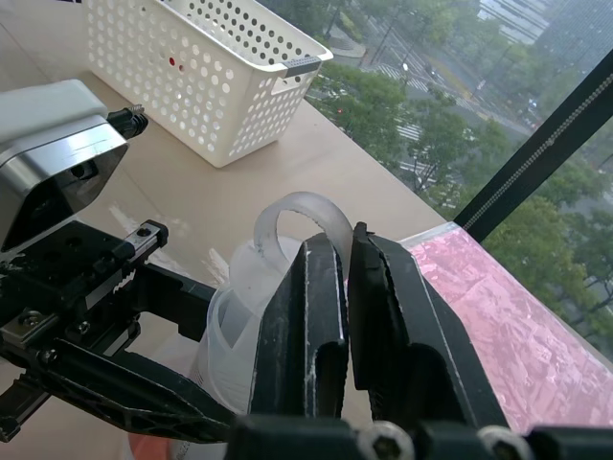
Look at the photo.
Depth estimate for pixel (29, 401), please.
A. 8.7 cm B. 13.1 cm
B
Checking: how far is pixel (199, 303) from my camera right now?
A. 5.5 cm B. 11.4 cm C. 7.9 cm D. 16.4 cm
D
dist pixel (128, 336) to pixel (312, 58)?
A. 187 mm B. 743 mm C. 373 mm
C
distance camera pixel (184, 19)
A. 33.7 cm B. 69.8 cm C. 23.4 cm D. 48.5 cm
A
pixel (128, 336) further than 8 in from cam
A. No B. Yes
A
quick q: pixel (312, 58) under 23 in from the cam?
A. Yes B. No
A
